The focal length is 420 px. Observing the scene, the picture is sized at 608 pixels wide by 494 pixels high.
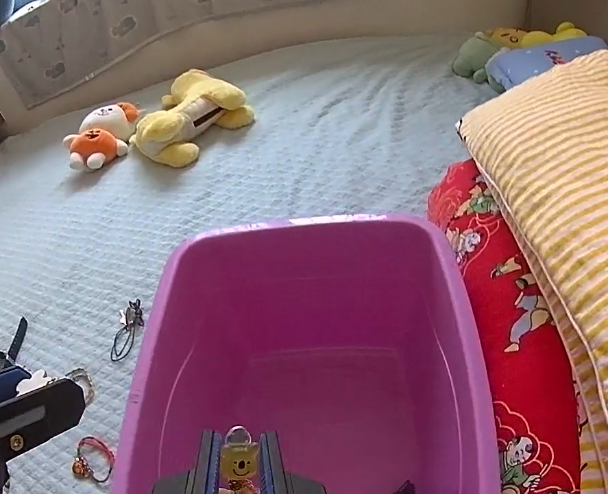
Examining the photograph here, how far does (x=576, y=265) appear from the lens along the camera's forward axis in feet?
0.651

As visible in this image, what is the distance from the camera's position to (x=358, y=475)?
0.384 meters

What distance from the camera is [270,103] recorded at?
3.036 feet

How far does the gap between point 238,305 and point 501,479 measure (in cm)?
30.7

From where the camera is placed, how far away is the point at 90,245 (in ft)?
2.255

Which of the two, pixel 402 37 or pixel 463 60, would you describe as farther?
pixel 402 37

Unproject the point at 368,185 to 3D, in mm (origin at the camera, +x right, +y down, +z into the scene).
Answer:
(106, -103, 685)

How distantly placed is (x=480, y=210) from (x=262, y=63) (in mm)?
899

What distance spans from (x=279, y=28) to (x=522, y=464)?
1.202 meters

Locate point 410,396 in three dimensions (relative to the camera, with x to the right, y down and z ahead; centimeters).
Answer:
(12.1, 15.8, 43.2)

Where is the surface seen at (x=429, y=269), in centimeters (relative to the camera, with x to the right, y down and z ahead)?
(11.0, 1.6, 35.8)

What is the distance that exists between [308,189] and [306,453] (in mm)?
425

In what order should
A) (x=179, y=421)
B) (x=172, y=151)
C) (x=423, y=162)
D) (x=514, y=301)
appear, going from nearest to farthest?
(x=514, y=301), (x=179, y=421), (x=423, y=162), (x=172, y=151)

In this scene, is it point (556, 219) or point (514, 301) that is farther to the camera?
point (514, 301)

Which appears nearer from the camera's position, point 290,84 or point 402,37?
point 290,84

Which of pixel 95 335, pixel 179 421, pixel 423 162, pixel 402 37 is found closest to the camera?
pixel 179 421

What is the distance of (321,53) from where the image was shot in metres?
1.080

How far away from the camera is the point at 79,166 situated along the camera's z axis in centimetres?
82.7

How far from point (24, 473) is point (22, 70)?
1.215m

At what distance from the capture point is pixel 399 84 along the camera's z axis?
0.921 metres

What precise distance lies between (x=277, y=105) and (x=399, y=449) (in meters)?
0.755

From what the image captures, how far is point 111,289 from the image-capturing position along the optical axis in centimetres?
60.6

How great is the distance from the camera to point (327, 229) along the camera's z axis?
379 mm
